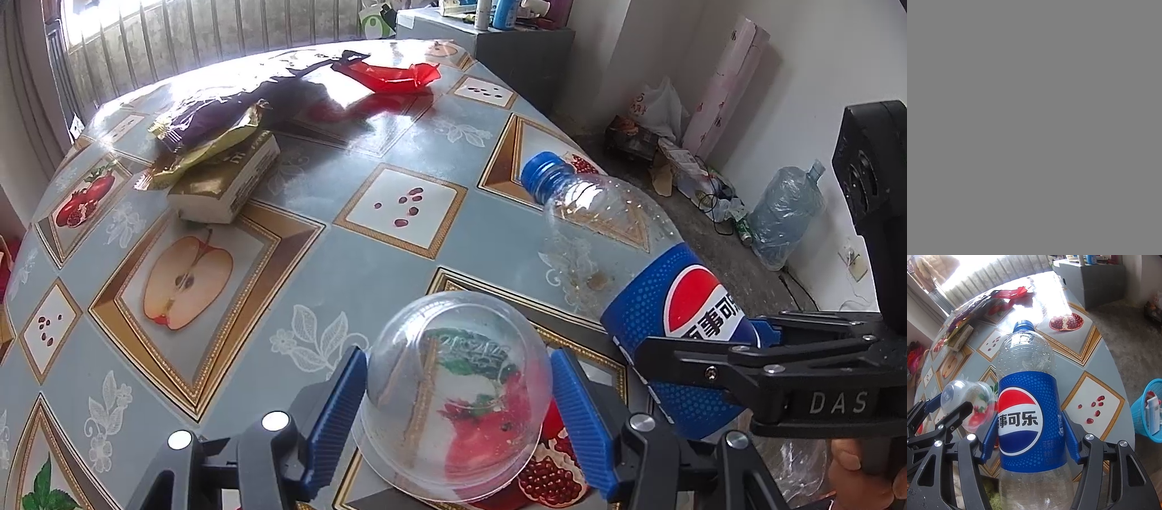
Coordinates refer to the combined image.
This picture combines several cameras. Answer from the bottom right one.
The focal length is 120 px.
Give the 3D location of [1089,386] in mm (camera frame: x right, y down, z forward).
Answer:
(68, 5, 141)

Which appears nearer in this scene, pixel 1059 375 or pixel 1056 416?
pixel 1056 416

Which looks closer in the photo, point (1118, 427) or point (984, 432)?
point (984, 432)

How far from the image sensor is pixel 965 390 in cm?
13.7

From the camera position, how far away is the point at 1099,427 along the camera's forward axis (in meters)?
0.119

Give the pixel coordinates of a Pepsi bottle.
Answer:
(1028, 412)

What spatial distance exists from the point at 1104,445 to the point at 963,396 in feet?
0.517

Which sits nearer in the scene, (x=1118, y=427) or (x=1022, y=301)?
(x=1118, y=427)

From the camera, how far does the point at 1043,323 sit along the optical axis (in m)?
0.207

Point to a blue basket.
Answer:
(1155, 409)

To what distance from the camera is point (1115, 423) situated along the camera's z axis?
11.4 centimetres

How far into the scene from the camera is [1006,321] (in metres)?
0.246

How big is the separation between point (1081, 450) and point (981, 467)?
6.22 inches

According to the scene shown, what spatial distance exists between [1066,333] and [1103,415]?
0.137 metres

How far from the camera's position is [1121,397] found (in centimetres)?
12.3

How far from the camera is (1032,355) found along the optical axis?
0.109m

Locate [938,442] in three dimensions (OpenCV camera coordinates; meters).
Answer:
(-0.069, 0.043, 0.058)

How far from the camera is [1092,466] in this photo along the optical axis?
0.160 ft

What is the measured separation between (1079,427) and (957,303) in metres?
2.794
